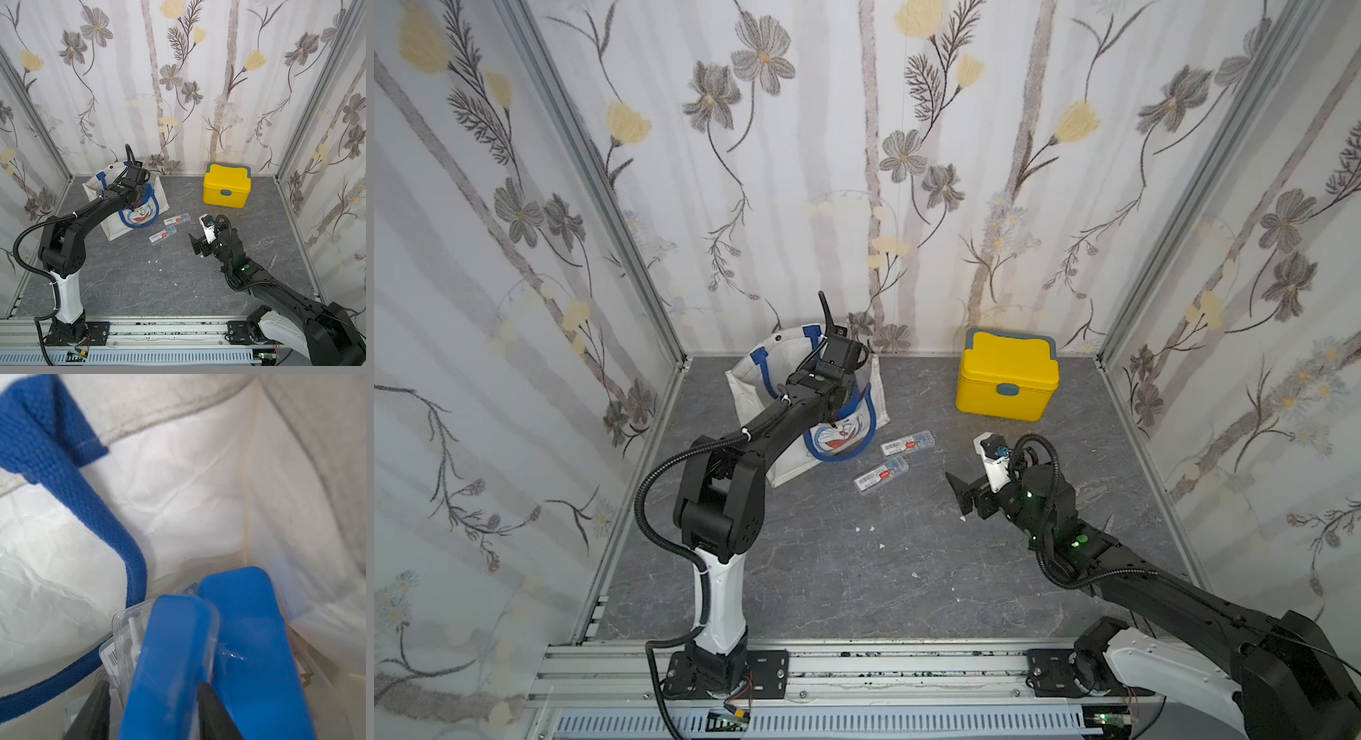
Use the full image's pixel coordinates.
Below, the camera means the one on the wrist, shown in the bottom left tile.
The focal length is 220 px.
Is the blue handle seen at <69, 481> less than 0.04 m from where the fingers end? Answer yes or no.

no

